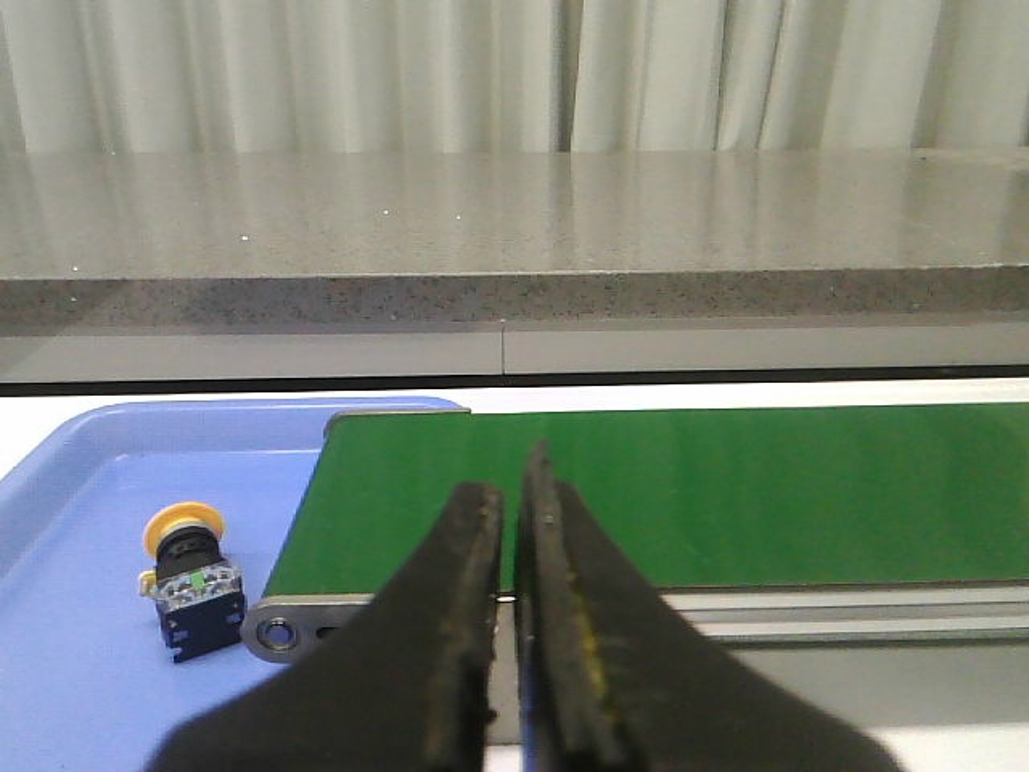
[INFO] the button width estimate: 42 mm
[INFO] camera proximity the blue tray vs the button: the button
